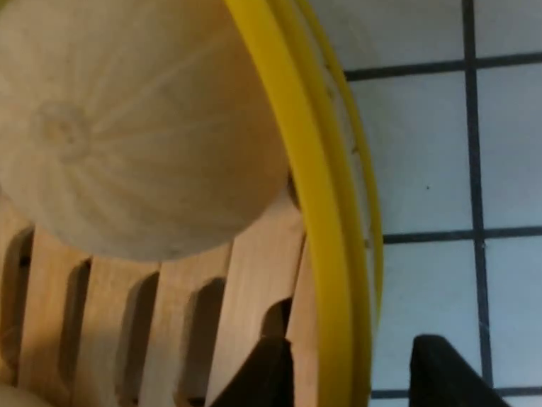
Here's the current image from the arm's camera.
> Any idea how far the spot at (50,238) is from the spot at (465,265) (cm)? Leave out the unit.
9.0
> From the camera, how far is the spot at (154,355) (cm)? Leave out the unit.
13.5
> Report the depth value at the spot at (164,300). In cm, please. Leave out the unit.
13.3
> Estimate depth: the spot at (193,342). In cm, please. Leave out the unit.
13.6
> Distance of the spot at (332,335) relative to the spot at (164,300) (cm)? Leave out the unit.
5.0
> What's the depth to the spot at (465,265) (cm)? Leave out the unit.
14.5
